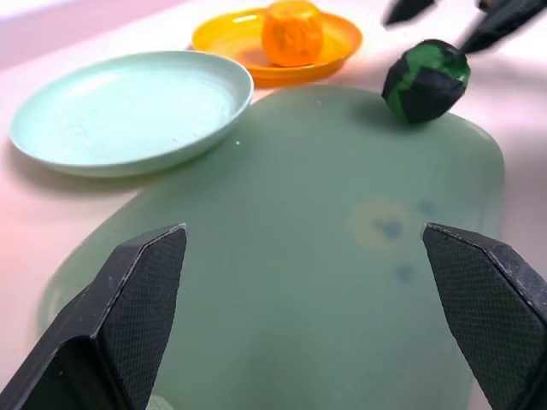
<question>What distance separates the spot at <460, 162> from the camera? Use centimeters.</question>
<answer>23.6 cm</answer>
<question>How much greater is the camera distance to the spot at <313, 23> than to the spot at <87, 265>? Use centimeters.</question>
<answer>15.3 cm</answer>
<question>Give me the depth of the spot at <171, 171>. Use centimeters.</question>
<answer>23.7 cm</answer>
<question>how far apart the spot at <460, 162> and the spot at <87, 265>
Use centimeters.</question>
<answer>24.7 cm</answer>
<question>Range to the spot at <456, 116>? Use centimeters.</question>
<answer>27.8 cm</answer>
<question>Depth of the spot at <45, 102> from the viewer? Use centimeters.</question>
<answer>29.4 cm</answer>
<question>The spot at <191, 79> is how far from the camera? Use centimeters.</question>
<answer>33.1 cm</answer>
